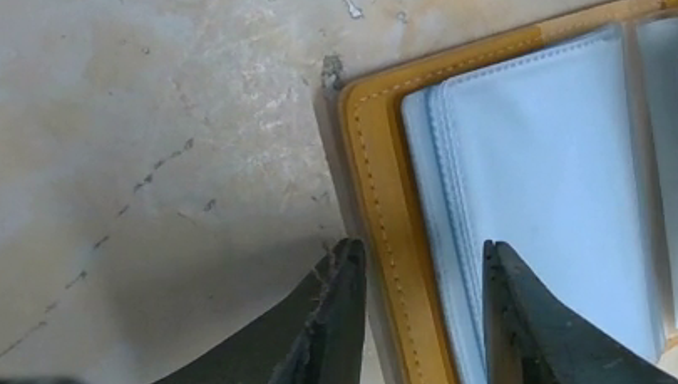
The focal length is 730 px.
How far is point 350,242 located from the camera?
147 mm

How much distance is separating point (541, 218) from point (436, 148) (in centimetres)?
3.5

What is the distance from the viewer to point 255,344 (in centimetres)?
9.3

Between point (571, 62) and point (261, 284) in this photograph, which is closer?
point (261, 284)

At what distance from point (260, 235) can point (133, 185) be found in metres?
0.03

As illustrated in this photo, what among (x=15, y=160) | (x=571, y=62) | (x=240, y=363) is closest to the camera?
(x=240, y=363)

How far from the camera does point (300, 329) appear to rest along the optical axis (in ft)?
0.32

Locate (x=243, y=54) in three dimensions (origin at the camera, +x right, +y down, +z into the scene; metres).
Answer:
(-0.018, -0.026, 0.139)

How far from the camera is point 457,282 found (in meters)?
0.16

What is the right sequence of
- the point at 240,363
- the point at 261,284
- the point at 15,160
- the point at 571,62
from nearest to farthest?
the point at 240,363 < the point at 15,160 < the point at 261,284 < the point at 571,62

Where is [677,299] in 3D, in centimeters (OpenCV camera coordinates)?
(9.3, 3.0, 19.0)

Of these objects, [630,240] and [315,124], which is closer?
[315,124]

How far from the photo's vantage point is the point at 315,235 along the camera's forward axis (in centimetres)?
15.1

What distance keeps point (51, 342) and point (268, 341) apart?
0.06 metres

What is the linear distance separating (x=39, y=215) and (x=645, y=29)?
145mm

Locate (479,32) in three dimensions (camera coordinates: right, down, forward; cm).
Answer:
(3.3, -3.7, 16.4)

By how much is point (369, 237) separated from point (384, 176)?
0.01 m

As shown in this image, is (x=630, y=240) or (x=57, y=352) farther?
(x=630, y=240)

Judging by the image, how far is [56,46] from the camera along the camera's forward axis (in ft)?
0.41

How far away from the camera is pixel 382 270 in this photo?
0.503ft

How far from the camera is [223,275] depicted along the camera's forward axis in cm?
14.3

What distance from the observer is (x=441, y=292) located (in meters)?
0.16

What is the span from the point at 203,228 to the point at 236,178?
11mm
